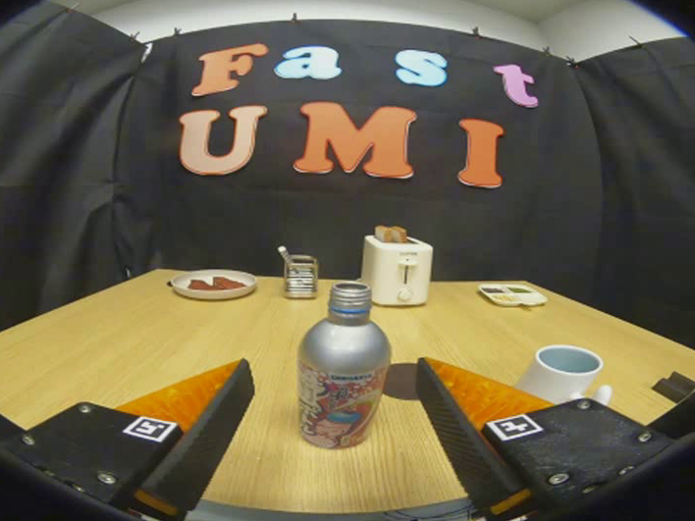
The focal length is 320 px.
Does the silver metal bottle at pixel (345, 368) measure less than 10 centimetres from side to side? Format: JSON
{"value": true}
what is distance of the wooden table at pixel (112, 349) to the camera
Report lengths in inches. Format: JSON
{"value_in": 13.8}
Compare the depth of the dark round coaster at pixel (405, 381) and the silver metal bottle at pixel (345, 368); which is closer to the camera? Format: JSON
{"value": "silver metal bottle"}
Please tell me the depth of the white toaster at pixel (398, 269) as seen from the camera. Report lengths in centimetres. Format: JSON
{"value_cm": 59.5}
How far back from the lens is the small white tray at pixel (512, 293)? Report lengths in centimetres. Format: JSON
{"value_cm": 65.5}
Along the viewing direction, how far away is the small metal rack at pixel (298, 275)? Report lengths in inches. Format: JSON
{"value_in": 25.0}
